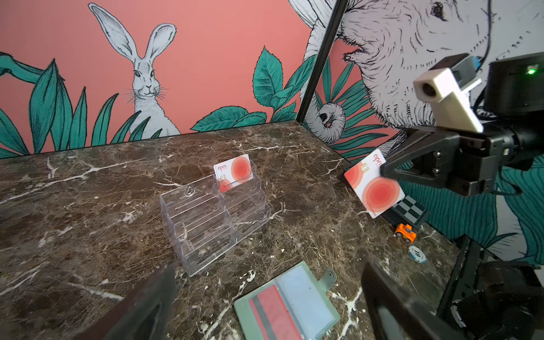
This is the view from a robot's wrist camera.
How far are you from the red circle near [382, 190]? Measure from the fingertips.
(A) 0.098m
(B) 0.151m
(C) 0.233m
(D) 0.360m
C
Sideways distance, fingertips to the red credit card?
right 0.016m
How should the TCP move vertically in its camera image, up or down, to point straight at the red credit card?
(A) down
(B) up
A
